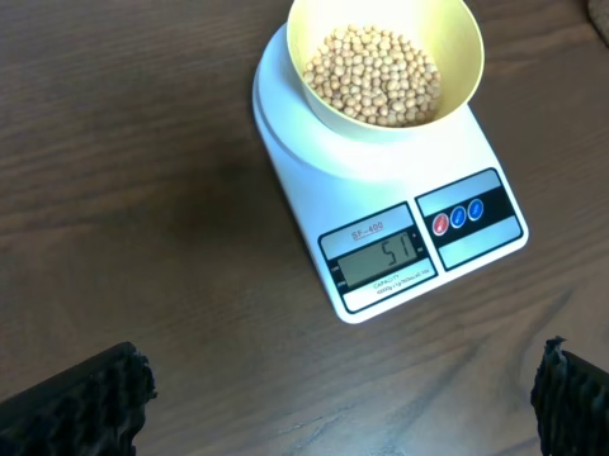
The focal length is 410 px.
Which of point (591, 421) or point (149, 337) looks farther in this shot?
point (149, 337)

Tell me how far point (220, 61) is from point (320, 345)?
22.5cm

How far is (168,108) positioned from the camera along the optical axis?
313 mm

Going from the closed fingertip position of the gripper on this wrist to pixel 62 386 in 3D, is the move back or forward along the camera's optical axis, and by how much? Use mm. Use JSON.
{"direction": "back", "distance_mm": 19}

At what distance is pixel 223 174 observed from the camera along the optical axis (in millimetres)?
301

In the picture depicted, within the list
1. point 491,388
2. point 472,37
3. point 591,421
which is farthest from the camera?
point 491,388

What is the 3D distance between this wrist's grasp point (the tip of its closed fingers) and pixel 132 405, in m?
0.048

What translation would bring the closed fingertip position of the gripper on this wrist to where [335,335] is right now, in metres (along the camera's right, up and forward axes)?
(0.012, -0.037, 0.179)

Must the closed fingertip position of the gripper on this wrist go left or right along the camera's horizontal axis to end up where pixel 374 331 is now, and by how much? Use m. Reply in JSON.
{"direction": "right", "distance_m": 0.039}

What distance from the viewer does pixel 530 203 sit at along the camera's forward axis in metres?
0.302

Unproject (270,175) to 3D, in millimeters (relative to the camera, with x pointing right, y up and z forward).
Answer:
(-23, 38, 301)

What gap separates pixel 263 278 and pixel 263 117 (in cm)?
10.8

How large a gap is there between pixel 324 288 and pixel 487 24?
0.273m

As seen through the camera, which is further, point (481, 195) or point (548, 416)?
point (481, 195)

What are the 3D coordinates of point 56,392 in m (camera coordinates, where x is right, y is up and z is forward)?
(-0.042, -0.028, 0.074)

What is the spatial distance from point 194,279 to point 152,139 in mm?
106

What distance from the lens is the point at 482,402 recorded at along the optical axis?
264mm

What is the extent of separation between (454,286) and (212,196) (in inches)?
7.17

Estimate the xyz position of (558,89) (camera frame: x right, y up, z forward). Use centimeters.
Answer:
(21.7, 11.9, 33.0)

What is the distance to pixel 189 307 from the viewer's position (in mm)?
276

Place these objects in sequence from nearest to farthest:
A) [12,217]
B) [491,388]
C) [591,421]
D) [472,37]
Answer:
[591,421]
[472,37]
[491,388]
[12,217]

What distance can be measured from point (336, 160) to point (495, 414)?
0.200m

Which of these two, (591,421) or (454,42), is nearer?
(591,421)

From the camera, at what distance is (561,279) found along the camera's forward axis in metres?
0.287

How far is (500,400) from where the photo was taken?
0.265 meters

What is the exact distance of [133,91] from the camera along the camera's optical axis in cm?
31.5

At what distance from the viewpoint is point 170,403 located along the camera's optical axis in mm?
261
